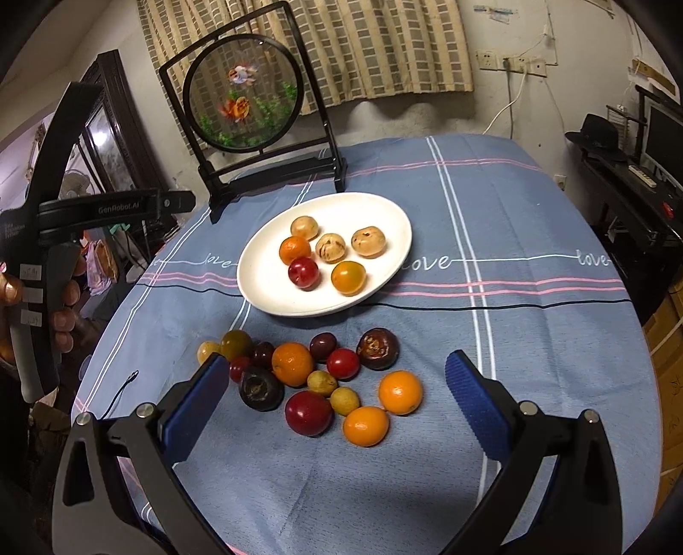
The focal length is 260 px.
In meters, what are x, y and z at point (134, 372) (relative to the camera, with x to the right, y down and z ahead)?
(-0.338, 0.155, 0.318)

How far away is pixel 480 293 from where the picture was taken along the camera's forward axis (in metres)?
0.26

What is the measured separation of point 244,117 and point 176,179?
1298 mm

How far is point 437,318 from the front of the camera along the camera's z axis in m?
0.26

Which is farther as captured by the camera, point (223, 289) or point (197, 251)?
point (197, 251)

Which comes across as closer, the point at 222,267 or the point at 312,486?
the point at 312,486

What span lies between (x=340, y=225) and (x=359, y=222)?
0.03 m

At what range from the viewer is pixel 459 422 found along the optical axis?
7.11 inches

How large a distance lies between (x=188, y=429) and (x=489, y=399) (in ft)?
0.34

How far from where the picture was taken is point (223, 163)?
1.30 metres

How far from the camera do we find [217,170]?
1.936 ft

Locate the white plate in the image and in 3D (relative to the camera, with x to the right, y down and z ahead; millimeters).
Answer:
(384, 214), at (70, -98, 384)

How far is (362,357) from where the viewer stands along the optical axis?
9.67 inches

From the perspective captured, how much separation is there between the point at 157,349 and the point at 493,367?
1.506 ft

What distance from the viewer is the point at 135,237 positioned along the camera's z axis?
1.49 m

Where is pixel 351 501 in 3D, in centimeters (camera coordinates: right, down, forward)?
(1.1, 18.3, 15.8)

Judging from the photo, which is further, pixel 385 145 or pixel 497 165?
pixel 385 145

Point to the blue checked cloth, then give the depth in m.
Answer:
(512, 214), 0.323 m

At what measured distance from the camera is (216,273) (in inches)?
16.90
